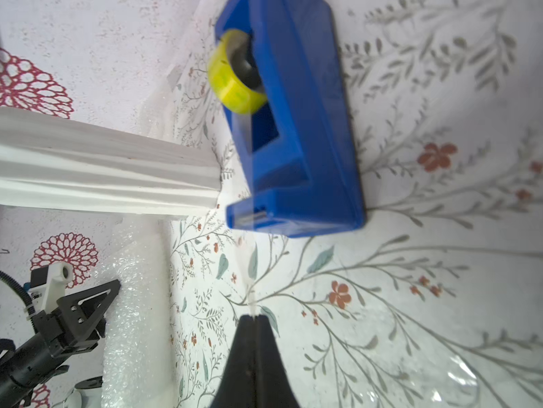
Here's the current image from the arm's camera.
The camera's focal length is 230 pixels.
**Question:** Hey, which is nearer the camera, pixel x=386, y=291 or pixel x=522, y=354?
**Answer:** pixel x=522, y=354

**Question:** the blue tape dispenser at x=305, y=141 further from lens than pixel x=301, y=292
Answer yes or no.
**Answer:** no

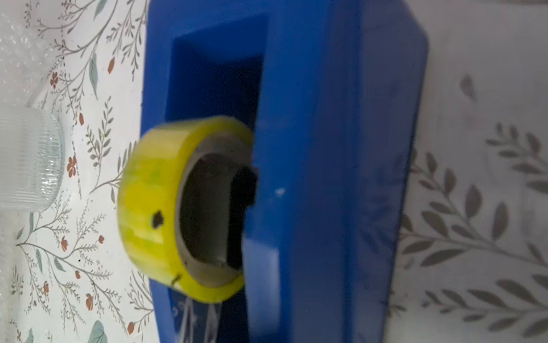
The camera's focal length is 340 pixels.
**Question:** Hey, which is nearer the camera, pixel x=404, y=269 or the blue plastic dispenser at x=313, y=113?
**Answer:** the blue plastic dispenser at x=313, y=113

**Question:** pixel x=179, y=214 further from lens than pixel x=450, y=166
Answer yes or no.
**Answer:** no

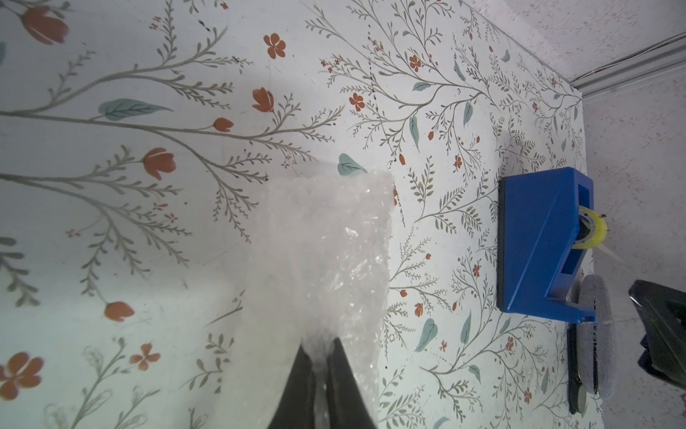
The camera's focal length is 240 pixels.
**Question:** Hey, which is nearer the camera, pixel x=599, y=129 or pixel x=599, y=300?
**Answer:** pixel x=599, y=300

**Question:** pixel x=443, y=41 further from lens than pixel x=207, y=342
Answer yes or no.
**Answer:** yes

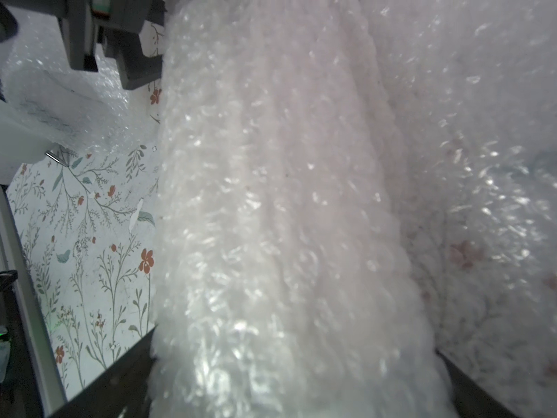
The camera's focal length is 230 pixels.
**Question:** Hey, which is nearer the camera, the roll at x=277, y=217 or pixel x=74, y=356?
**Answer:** the roll at x=277, y=217

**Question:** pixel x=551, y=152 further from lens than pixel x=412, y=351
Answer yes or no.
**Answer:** yes

